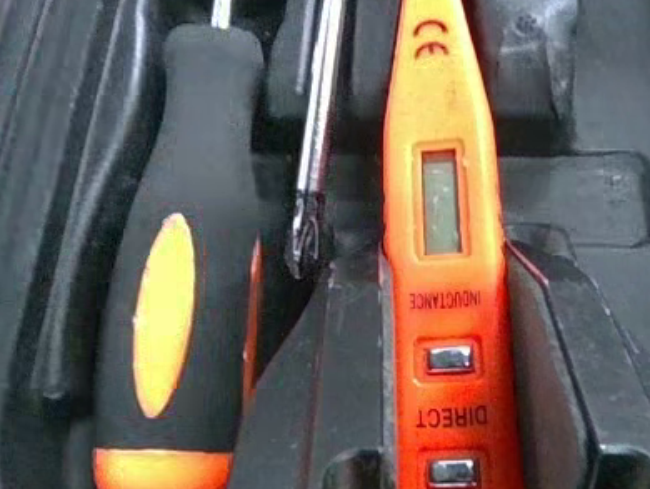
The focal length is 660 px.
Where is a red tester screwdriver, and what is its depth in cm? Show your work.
Pixel: (444, 229)
Edges: (385, 202), (498, 197)
Size in pixels = √((498 - 385)² + (202 - 197)²) = 113 px
Actual size ≈ 1.5 cm
Depth = focal length × actual size / size in pixels = 660 × 1.5 / 113 = 8.8 cm
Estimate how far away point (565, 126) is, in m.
0.11
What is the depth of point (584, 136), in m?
0.12
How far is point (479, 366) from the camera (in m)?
0.08
